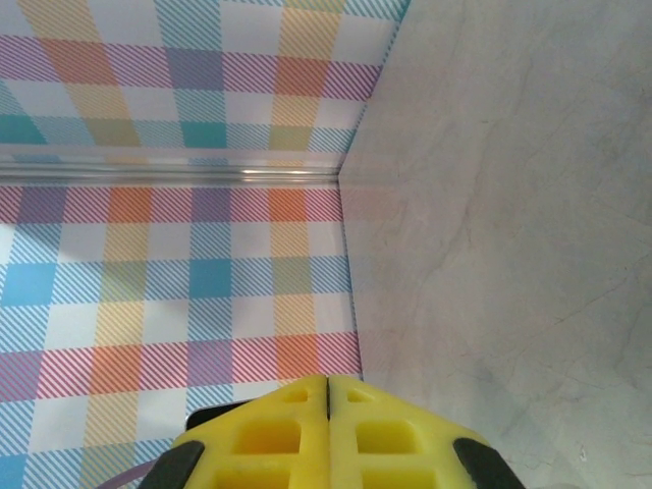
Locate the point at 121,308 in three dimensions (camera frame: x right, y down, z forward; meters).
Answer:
(-0.403, 0.126, 0.803)

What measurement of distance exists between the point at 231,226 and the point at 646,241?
786 mm

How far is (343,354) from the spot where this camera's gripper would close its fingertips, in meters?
0.78

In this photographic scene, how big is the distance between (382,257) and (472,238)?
26.2cm

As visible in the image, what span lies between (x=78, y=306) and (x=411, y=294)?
653 mm

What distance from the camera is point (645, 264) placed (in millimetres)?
231

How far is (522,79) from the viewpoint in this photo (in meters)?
0.33

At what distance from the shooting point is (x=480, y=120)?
1.266 ft

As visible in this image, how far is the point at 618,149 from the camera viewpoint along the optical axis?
0.805 feet

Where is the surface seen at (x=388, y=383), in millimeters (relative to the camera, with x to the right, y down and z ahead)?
(109, 222, 644)

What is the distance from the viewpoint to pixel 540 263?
312 mm

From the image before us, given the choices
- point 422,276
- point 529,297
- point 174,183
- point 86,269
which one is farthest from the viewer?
point 174,183

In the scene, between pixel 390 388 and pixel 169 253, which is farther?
pixel 169 253

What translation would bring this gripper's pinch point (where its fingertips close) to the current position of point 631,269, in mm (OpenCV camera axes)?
(186, -21, 147)

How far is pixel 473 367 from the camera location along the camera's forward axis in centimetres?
40.6

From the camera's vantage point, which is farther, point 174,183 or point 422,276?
point 174,183

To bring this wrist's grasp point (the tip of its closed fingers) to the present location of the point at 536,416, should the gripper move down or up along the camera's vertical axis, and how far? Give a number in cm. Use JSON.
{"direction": "down", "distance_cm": 10.2}

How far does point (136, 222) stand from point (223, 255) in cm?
20.3

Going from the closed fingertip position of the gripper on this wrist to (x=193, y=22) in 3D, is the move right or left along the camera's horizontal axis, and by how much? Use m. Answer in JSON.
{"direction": "left", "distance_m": 0.189}

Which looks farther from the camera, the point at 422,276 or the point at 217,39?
the point at 217,39

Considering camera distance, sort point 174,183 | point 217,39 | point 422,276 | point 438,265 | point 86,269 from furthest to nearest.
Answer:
point 174,183 > point 86,269 > point 217,39 > point 422,276 > point 438,265

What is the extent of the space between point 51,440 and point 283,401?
0.84 metres

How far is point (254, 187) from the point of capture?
95.6cm

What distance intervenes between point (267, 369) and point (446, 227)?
1.686 feet

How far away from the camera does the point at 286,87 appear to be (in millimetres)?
715

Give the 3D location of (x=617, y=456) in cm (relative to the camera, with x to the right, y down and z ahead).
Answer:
(18.7, 13.3, 25.0)

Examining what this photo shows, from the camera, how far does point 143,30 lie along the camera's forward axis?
58.1 centimetres
